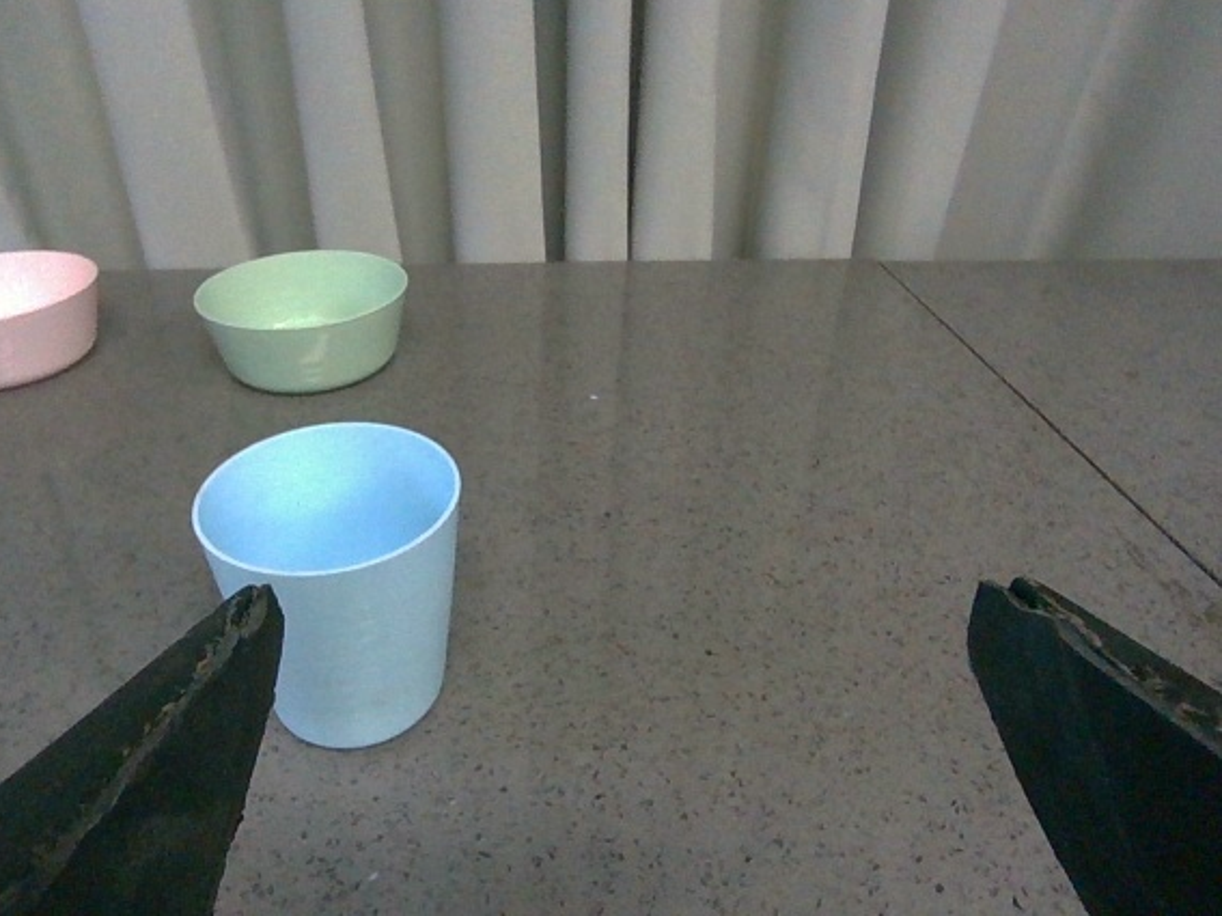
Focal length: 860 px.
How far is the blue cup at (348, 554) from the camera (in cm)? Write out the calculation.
True size ≈ 10.1 cm
Edge pixels: (297, 429), (416, 720)
Apparent size = √((416 - 297)² + (720 - 429)²) = 314 px
Distance = focal length × true size / apparent size = 860 × 10.1 / 314 = 27.7 cm
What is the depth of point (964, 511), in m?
0.38
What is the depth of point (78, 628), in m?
0.32
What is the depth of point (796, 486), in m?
0.39
